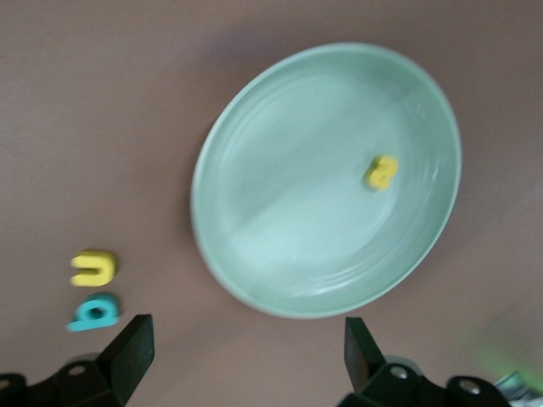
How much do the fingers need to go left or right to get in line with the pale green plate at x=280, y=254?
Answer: Right by 1.7 cm
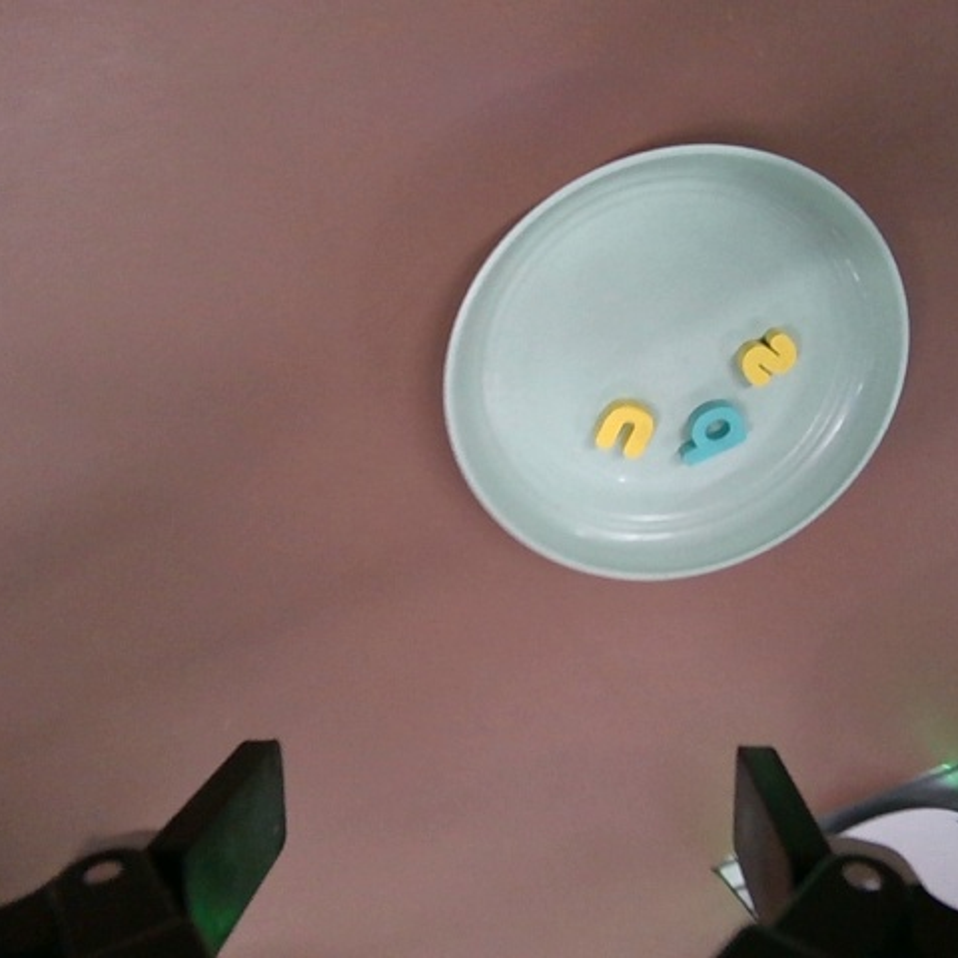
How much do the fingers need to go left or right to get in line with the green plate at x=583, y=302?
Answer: Right by 1.9 cm
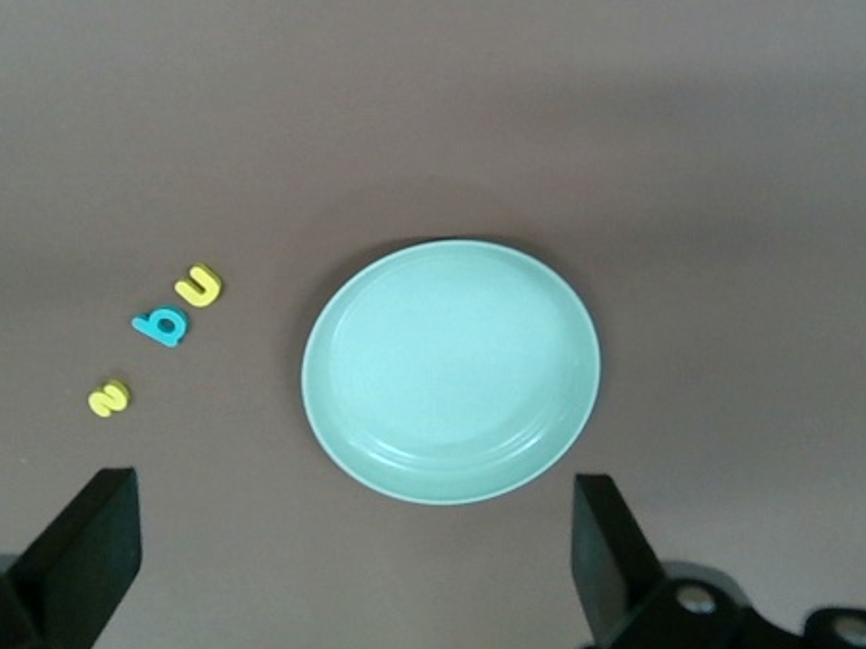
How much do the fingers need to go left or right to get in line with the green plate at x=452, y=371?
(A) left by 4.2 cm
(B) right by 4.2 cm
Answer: (B) right by 4.2 cm
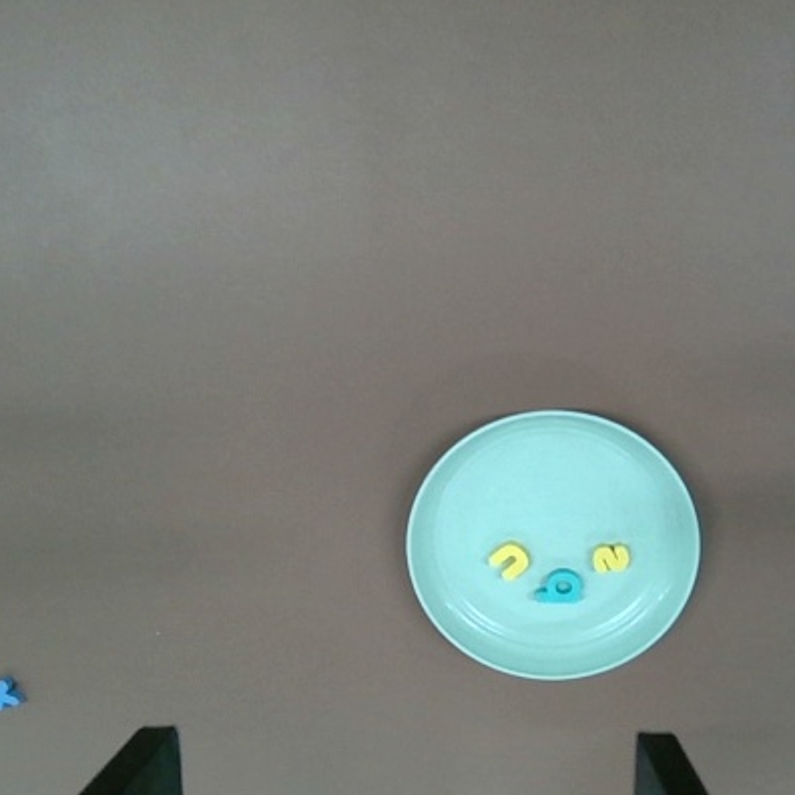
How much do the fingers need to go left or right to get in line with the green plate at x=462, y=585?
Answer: Right by 1.2 cm
